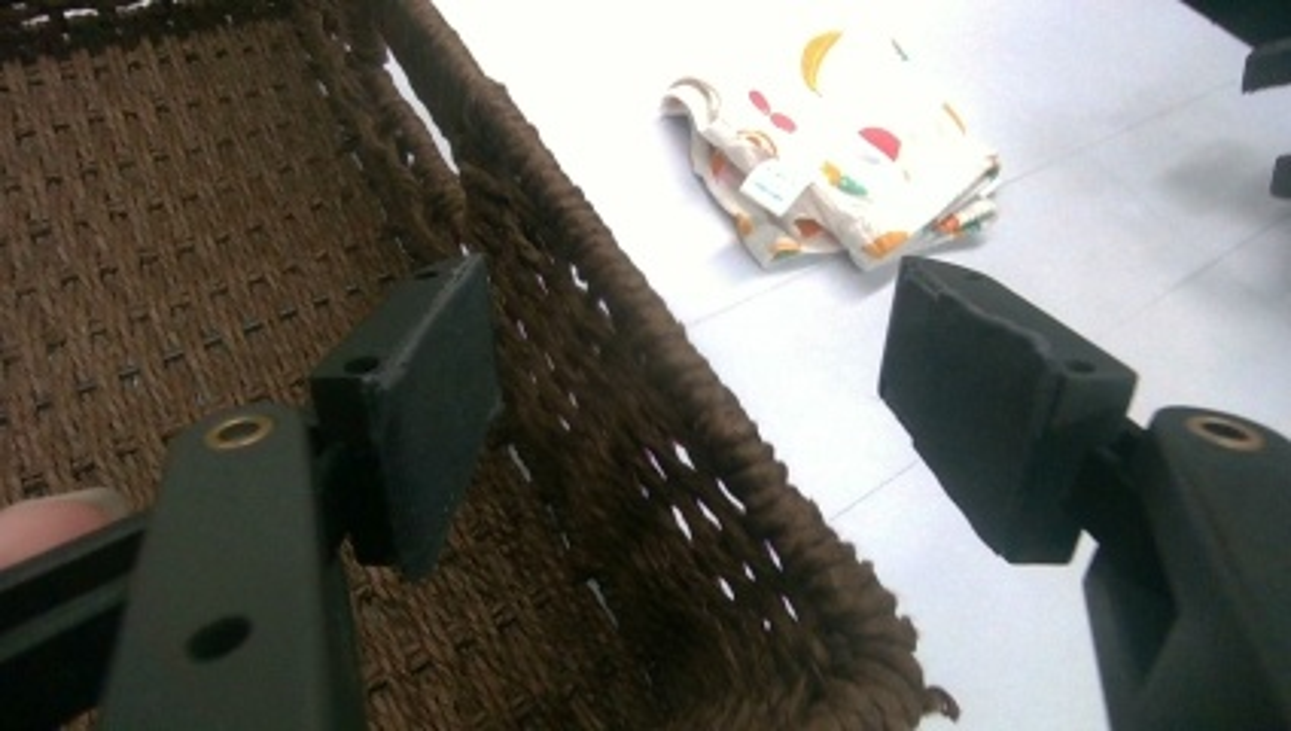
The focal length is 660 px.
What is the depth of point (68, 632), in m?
0.06
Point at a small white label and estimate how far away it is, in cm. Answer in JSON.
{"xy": [777, 181], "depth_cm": 27.0}
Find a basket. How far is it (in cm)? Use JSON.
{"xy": [235, 190], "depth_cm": 25.9}
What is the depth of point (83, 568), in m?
0.07
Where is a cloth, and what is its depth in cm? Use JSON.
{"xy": [841, 159], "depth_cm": 30.2}
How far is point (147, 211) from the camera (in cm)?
24.8
